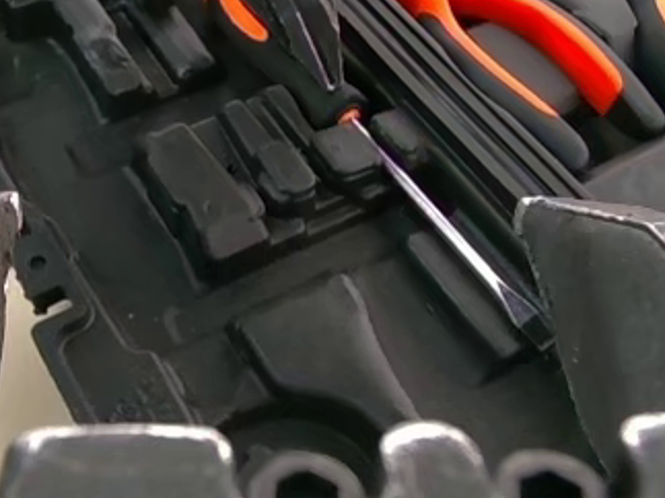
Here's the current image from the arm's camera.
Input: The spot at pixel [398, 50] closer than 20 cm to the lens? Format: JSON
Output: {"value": false}
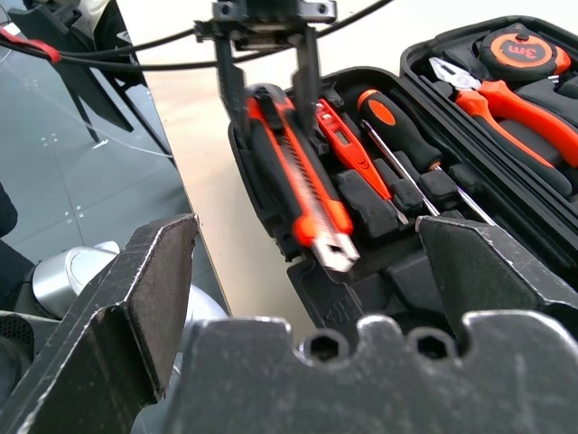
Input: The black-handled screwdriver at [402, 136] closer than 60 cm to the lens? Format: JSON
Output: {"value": true}
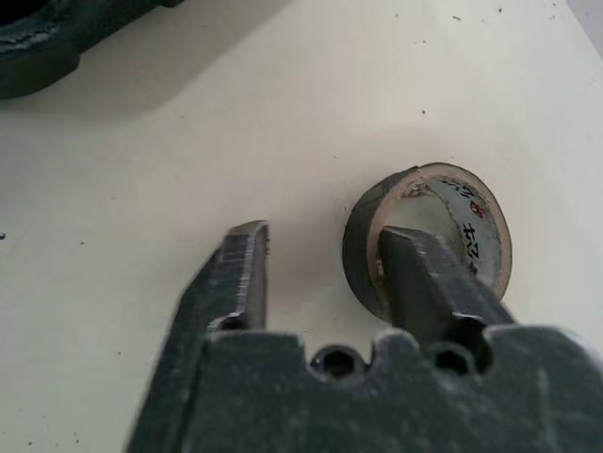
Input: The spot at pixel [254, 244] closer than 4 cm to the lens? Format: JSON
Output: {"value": false}
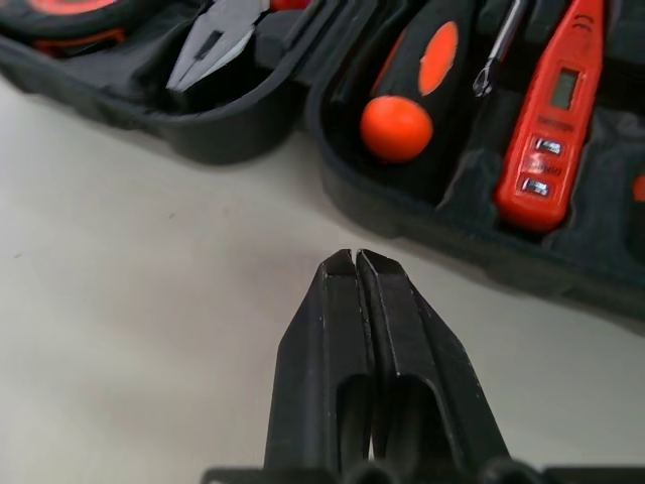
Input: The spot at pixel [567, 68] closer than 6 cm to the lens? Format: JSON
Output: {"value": false}
